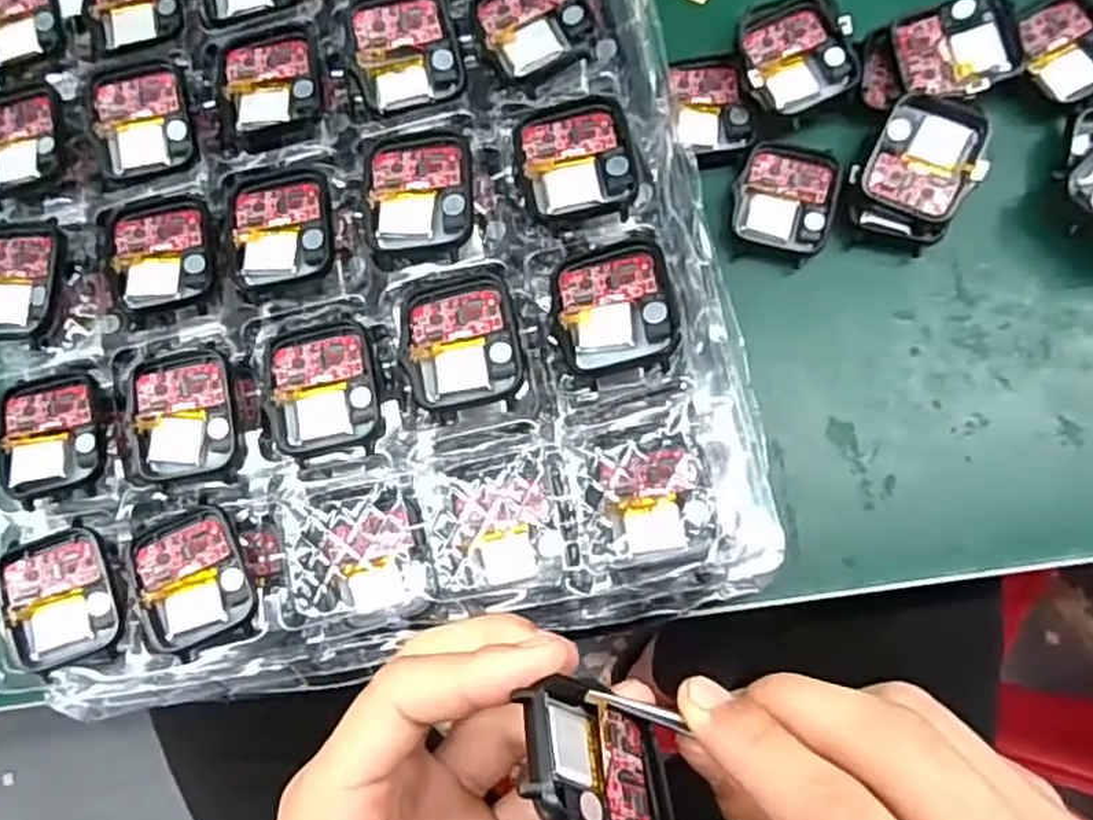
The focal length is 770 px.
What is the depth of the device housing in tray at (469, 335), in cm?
25.4
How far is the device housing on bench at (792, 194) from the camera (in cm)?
30.5
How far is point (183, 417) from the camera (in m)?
0.264
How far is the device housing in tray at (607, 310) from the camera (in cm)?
24.8
